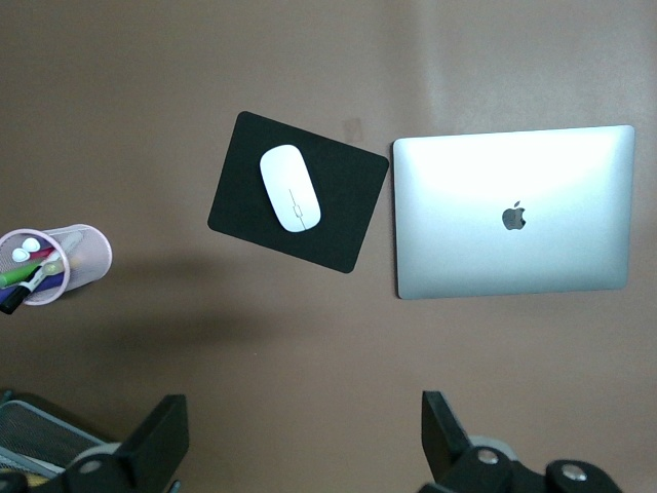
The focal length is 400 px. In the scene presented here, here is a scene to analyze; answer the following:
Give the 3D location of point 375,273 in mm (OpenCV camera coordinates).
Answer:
(58, 31, 537)

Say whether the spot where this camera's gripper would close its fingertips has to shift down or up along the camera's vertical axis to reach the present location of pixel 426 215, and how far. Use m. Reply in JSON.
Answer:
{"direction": "up", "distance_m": 0.108}

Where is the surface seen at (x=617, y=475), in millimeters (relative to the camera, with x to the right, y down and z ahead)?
(411, 323, 569)

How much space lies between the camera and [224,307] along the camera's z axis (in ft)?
1.811

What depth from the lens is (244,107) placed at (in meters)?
0.509

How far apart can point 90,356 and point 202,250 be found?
0.767 ft

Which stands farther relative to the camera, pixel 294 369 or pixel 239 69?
pixel 294 369

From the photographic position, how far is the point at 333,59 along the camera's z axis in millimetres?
496

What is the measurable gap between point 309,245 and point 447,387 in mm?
278

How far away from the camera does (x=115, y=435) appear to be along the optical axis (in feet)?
1.930

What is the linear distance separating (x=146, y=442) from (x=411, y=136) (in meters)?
0.467

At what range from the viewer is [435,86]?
0.497 m

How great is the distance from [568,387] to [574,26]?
18.57 inches

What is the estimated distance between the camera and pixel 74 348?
1.868ft

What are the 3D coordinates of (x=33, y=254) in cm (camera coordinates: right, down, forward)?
(-33.5, 0.4, 44.2)

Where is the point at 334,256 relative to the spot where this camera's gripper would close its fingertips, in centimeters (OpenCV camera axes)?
(1.4, -5.5, 37.1)

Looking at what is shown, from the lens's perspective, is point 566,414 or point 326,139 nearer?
point 326,139

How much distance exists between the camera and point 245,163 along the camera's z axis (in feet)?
1.706

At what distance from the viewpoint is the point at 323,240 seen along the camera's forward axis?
532 mm

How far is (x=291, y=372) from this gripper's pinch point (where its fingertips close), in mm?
416

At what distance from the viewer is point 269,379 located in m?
0.566

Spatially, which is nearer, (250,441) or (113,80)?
(113,80)

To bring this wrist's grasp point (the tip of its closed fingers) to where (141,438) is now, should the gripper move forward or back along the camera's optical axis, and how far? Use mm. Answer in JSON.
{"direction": "back", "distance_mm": 47}

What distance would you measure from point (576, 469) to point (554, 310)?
1.656 feet

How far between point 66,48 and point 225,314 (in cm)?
40.0
